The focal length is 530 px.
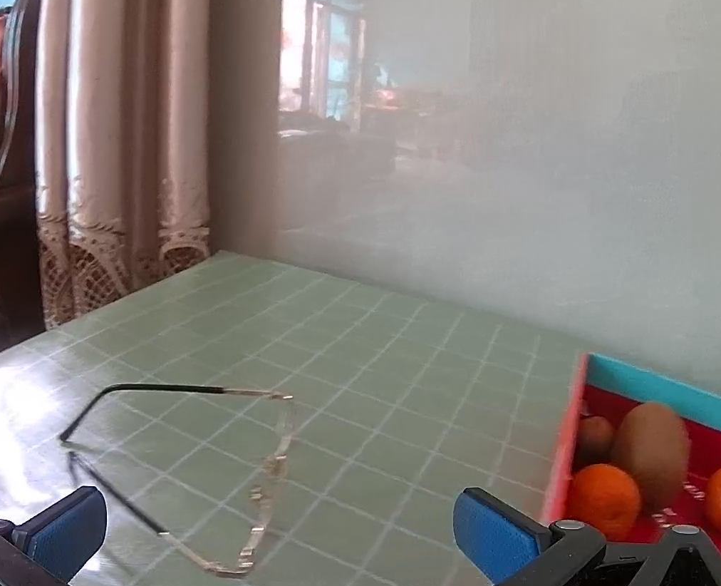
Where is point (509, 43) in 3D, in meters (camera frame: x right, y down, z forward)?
(0.149, -0.240, 0.460)

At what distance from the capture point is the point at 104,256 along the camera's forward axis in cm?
54.7

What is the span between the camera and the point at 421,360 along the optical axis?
39.5 centimetres

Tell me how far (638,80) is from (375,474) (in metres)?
0.416

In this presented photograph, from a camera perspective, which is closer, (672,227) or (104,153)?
(672,227)

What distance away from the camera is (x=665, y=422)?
25.1cm

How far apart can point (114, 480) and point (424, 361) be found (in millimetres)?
239

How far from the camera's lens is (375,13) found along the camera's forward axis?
0.504m

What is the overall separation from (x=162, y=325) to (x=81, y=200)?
0.231m

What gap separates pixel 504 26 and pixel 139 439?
469 mm

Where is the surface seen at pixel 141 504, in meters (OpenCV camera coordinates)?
(-0.101, 0.097, 0.218)

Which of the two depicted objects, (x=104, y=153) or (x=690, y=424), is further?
(x=104, y=153)

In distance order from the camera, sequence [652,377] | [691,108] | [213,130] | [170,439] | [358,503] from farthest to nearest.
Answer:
[213,130], [691,108], [652,377], [170,439], [358,503]

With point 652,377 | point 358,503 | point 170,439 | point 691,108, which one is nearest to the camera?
point 358,503

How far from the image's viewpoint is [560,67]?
0.446 m

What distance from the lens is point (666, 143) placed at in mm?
422

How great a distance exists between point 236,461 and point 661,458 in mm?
226

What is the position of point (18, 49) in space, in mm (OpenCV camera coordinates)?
(-430, -344, 547)

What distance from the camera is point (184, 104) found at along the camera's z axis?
541mm

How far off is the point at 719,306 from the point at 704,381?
76 millimetres

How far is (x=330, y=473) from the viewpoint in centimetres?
26.2

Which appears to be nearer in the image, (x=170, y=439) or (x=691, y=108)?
(x=170, y=439)

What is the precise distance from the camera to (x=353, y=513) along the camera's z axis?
237mm
